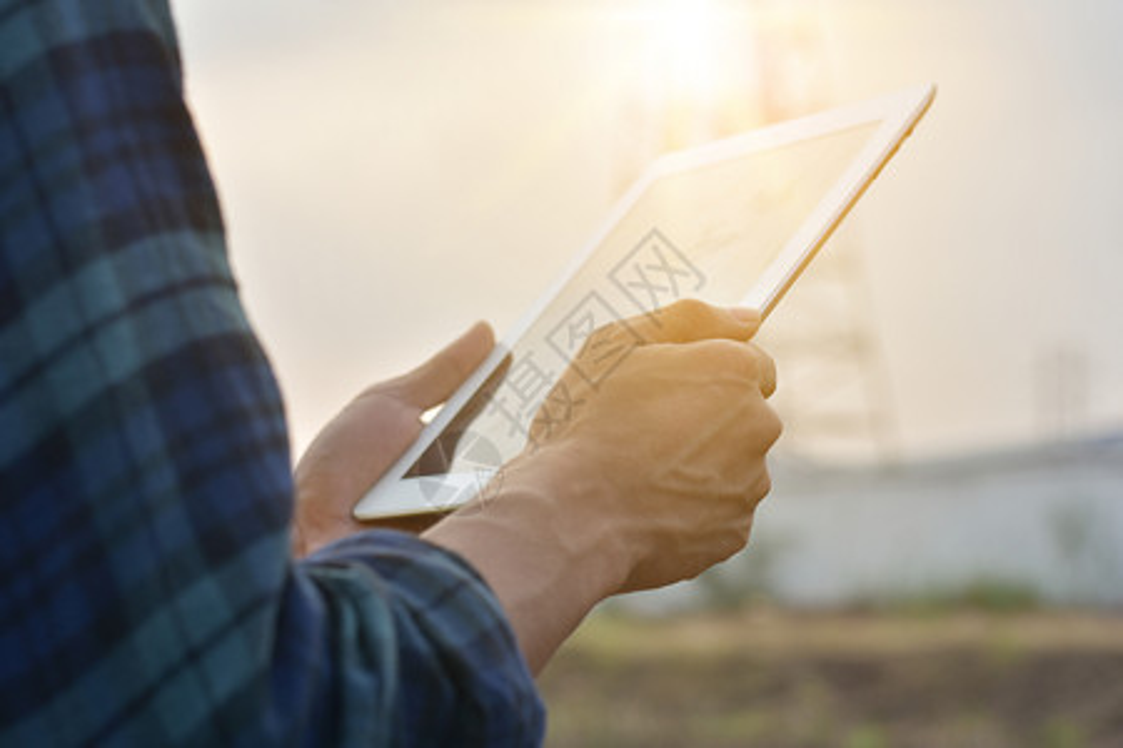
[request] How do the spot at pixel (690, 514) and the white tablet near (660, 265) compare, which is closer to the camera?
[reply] The spot at pixel (690, 514).
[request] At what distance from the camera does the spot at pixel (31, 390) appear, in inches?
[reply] 21.0 in.
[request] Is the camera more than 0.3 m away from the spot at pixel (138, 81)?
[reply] Yep.
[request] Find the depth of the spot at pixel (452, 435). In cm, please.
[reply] 82.1 cm.
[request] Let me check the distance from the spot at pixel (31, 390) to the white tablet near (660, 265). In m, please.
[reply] 0.327 m.
